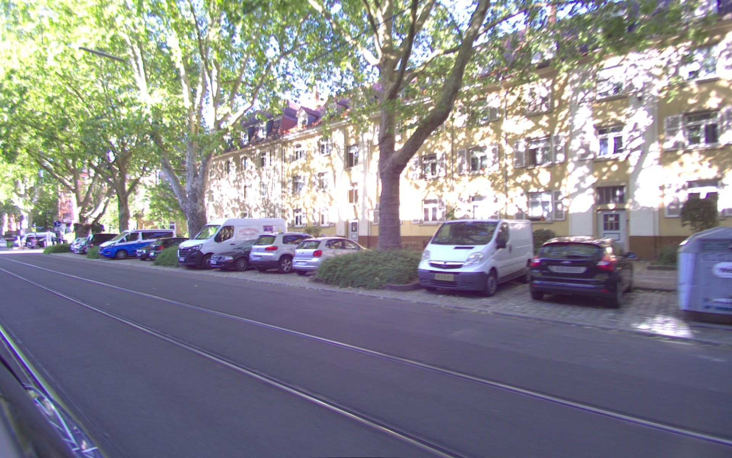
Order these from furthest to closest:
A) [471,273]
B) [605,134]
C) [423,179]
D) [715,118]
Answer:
[423,179]
[605,134]
[715,118]
[471,273]

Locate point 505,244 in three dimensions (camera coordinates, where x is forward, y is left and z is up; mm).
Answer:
(9608, -3660, -417)

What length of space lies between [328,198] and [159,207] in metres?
28.8

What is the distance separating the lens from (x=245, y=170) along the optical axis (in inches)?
1568

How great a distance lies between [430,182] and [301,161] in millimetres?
13502

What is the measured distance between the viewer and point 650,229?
17348 mm

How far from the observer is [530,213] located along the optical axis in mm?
21127

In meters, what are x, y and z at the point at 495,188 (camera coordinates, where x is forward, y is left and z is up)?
(22.26, -7.93, 2.24)

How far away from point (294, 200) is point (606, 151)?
943 inches

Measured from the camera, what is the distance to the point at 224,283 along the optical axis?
13.5m

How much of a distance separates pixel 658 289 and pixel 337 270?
8.71 metres

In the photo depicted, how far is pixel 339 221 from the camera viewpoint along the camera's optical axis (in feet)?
100

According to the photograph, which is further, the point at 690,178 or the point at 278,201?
the point at 278,201

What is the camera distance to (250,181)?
38892mm

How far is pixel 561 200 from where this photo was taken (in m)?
19.9

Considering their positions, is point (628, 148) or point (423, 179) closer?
point (628, 148)

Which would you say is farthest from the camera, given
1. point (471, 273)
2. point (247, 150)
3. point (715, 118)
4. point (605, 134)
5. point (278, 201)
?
point (247, 150)

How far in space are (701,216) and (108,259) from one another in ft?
106

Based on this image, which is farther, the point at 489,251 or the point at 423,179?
the point at 423,179

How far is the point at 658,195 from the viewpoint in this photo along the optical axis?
56.7 feet

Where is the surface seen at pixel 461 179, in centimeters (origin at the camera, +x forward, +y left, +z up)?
(2376, -629, 289)

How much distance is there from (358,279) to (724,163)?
16.5 meters

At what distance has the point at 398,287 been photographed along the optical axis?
33.5 feet
